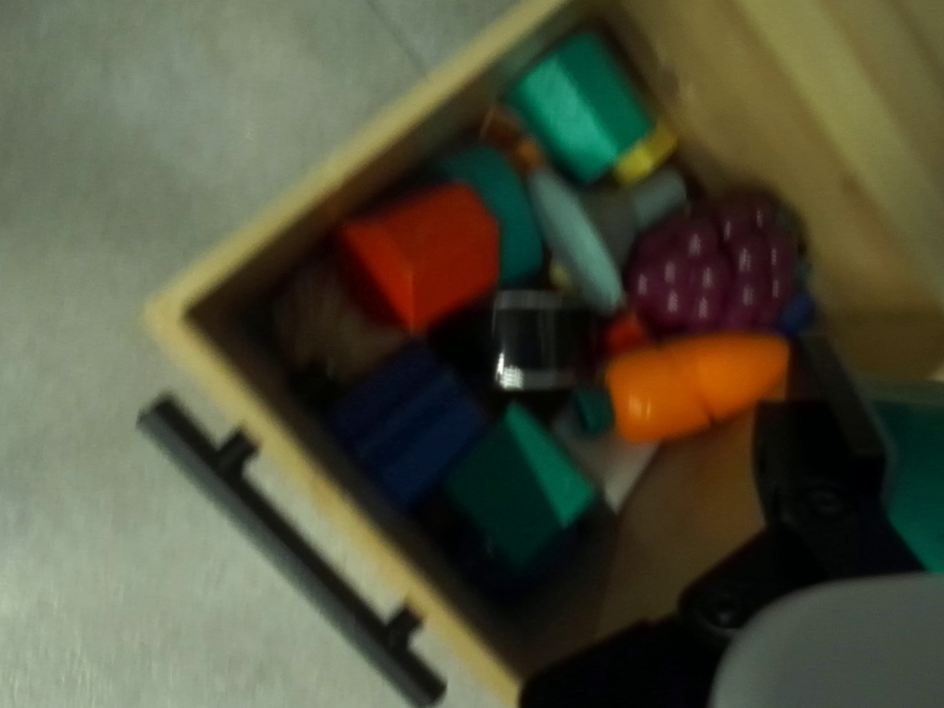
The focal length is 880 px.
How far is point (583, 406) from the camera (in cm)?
31.7
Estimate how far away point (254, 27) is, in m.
0.339
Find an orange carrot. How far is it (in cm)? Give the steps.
Position in the image: (702, 383)
Opposite edges: (689, 336), (710, 426)
Apparent size = sqrt((710 - 689)^2 + (426 - 336)^2) = 92 px
Physical size ≈ 3.4 cm
Distance from the camera = focal length * physical size / apparent size = 880 * 3.4 / 92 = 32.5 cm
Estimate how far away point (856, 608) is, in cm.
7.9
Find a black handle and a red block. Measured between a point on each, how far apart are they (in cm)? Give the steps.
Black handle: at (289, 552), depth ≈ 27.3 cm
Red block: at (421, 256), depth ≈ 27.3 cm
Offset across the image ≈ 10.1 cm
Depth offset = 27.3 - 27.3 = 0.0 cm
Distance = sqrt(offset across the image^2 + depth offset^2) = sqrt(10.1^2 + 0.0^2) = 10.1 cm
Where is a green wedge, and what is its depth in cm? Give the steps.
Position in the image: (519, 486)
Opposite edges: (475, 444), (560, 533)
Apparent size = sqrt((560 - 475)^2 + (533 - 444)^2) = 123 px
Physical size ≈ 4.2 cm
Distance from the camera = focal length * physical size / apparent size = 880 * 4.2 / 123 = 30.0 cm
